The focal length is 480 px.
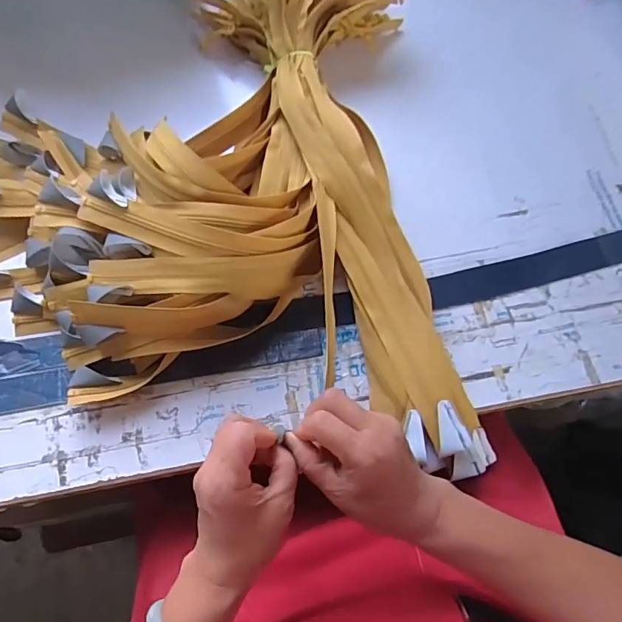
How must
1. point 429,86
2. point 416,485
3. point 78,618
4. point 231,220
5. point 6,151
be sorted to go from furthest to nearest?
point 78,618, point 429,86, point 6,151, point 231,220, point 416,485

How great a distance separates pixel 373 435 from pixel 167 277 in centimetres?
25.4

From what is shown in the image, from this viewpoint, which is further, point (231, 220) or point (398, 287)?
point (398, 287)

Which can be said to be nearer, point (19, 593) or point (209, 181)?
point (209, 181)

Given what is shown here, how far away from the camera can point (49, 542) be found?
40.79 inches

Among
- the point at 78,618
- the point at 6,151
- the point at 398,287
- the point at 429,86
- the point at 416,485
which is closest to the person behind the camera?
the point at 416,485

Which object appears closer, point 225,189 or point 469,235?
point 225,189

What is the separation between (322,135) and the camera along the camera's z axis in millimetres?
531

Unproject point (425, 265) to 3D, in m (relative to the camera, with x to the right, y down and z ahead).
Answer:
(0.131, -0.049, 0.570)

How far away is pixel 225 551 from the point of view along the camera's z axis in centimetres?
32.1

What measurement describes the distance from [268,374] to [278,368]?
1.2 centimetres

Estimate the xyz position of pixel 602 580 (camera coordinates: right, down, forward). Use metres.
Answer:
(0.206, 0.193, 0.332)

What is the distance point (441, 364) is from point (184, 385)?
0.267 metres

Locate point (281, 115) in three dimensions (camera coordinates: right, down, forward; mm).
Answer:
(-35, -217, 568)

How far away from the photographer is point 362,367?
504 millimetres

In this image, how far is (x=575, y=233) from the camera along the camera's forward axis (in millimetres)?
575

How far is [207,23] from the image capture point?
676mm

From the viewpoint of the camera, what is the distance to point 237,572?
322 millimetres

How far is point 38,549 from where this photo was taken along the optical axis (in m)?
1.033

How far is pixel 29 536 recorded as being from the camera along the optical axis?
104.1 cm

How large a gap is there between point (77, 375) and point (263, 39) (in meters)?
0.460

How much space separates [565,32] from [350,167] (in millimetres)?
396

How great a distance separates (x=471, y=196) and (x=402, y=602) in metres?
0.466
